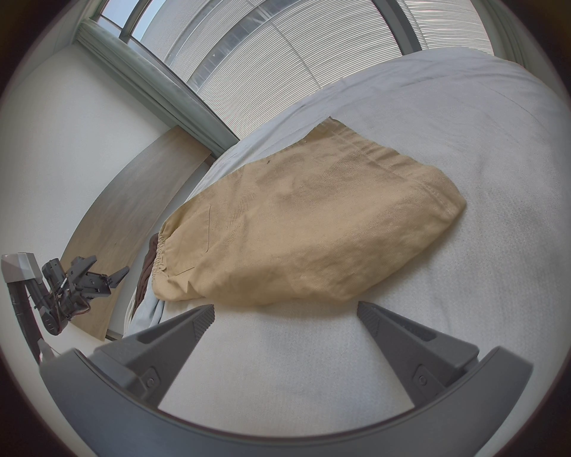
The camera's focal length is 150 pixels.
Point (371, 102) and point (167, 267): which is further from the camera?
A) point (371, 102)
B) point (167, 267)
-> B) point (167, 267)
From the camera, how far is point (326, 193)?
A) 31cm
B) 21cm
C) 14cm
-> C) 14cm
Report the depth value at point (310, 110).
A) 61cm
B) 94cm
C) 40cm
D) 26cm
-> C) 40cm
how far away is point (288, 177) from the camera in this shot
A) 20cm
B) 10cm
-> A) 20cm
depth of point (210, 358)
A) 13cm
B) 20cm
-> A) 13cm
